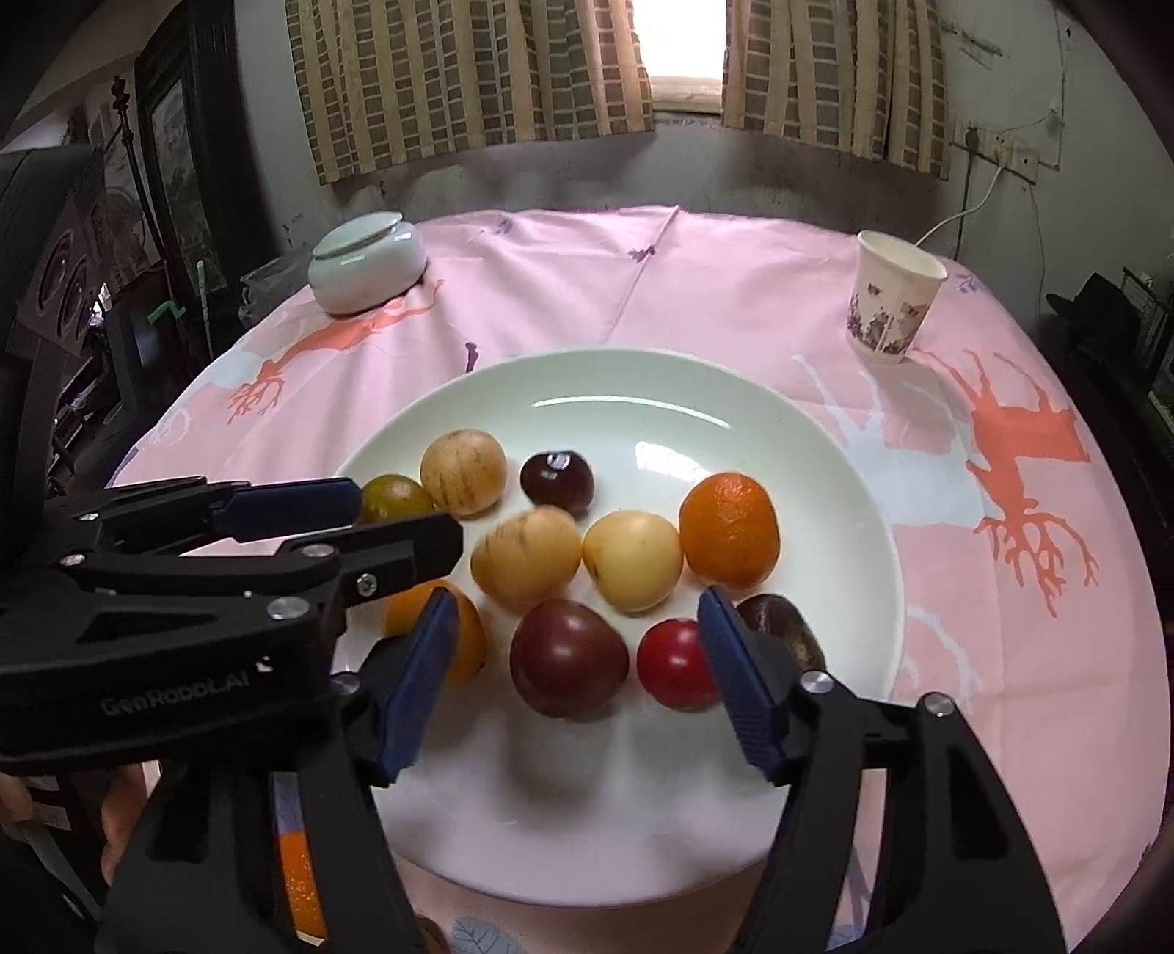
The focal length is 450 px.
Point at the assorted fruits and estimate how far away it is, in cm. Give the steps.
Location: (630, 561)
Edges: (611, 513), (661, 602)
Apparent size = √((661 − 611)² + (602 − 513)²) = 102 px
Real size ≈ 3.8 cm
Distance from the camera = focal length × real size ÷ apparent size = 450 × 3.8 ÷ 102 = 16.8 cm
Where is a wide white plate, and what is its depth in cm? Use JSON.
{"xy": [646, 388], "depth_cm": 24.1}
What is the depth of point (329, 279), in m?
0.39
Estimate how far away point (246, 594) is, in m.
0.07
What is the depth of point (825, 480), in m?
0.18
